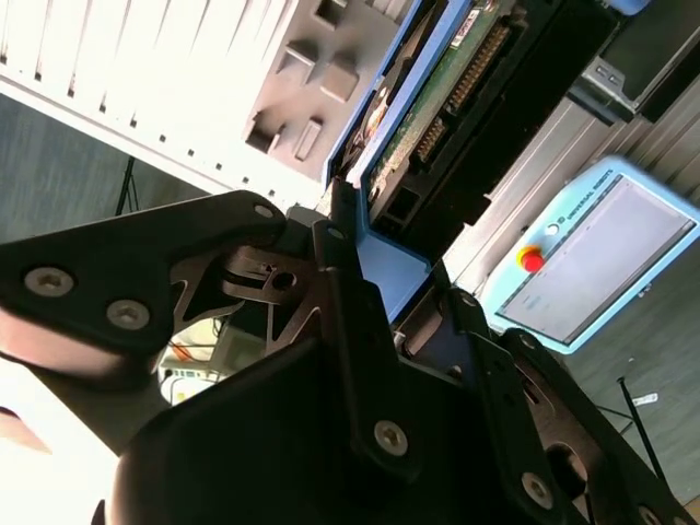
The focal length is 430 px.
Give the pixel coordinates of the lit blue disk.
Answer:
(396,277)

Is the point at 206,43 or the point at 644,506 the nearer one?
the point at 644,506

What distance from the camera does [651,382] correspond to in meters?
1.98

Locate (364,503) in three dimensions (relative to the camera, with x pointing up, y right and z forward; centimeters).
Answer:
(-3.5, 0.2, 6.2)

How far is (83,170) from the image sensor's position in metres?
1.47

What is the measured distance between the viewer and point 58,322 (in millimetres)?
63

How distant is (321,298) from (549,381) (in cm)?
6.2

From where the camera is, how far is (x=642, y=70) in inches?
15.92

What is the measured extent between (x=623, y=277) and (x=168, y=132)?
0.69 meters

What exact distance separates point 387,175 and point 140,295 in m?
0.09

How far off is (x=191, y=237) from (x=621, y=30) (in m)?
0.59

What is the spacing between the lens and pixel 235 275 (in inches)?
4.16

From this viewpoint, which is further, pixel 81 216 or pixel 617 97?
pixel 81 216

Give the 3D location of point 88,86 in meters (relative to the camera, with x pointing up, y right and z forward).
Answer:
(0.218, -0.328, 0.540)

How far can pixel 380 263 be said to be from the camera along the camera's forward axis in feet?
0.43

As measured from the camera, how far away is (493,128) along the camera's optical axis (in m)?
0.12

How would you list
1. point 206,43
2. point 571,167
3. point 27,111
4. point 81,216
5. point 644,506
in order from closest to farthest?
point 644,506 < point 206,43 < point 571,167 < point 27,111 < point 81,216

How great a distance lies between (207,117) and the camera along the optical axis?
56.0 cm
